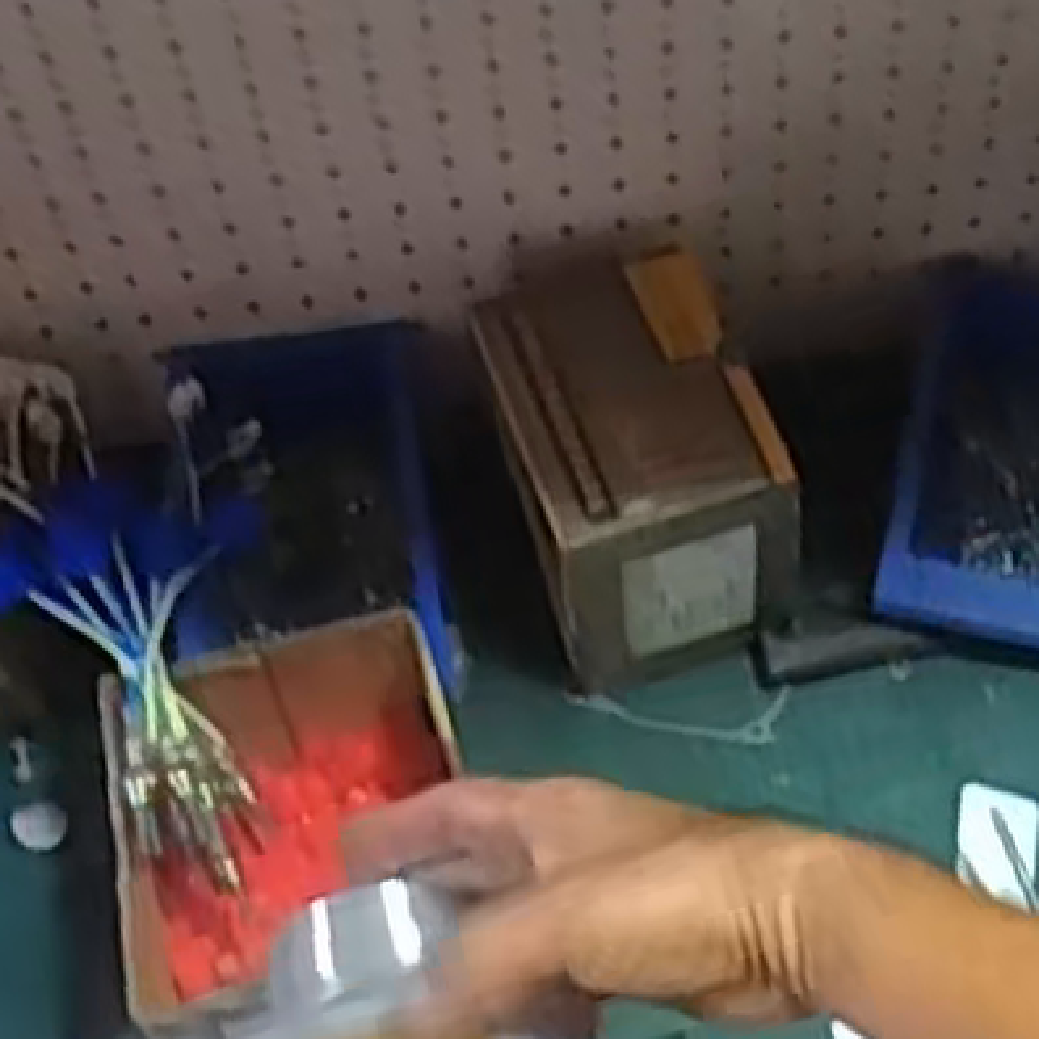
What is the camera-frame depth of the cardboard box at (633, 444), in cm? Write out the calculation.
Edges: (591, 269), (706, 652)
True span across the line of sight ≈ 18.6 cm
Span in pixels = √((706 − 591)² + (652 − 269)²) = 400 px
Focal length ≈ 1790 px
Depth = focal length × true span / span in pixels = 1790 × 18.6 / 400 = 83.2 cm
